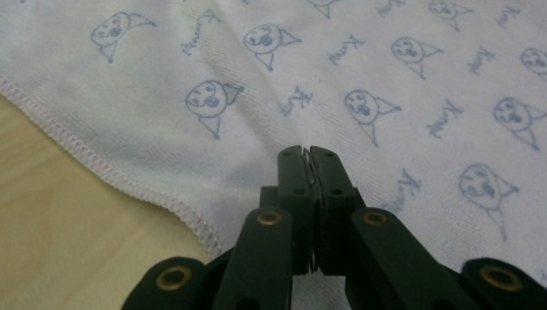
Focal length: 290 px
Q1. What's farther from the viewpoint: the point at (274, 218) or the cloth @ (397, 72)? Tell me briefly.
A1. As for the point at (274, 218) and the cloth @ (397, 72), the farther away is the cloth @ (397, 72).

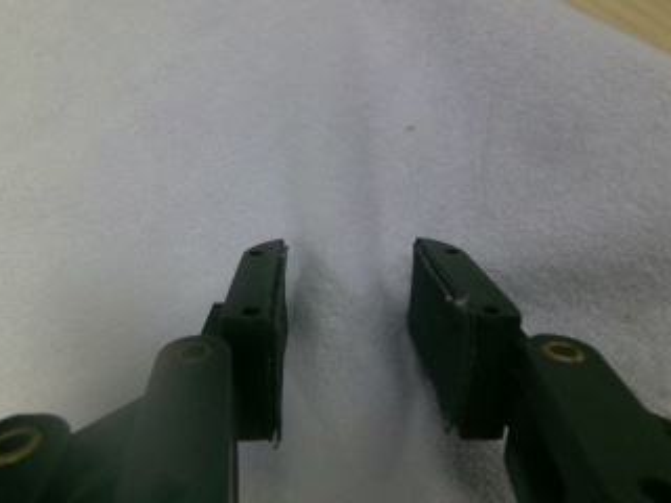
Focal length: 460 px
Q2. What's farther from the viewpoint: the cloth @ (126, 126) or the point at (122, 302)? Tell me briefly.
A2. As for the cloth @ (126, 126) and the point at (122, 302), the farther away is the cloth @ (126, 126).

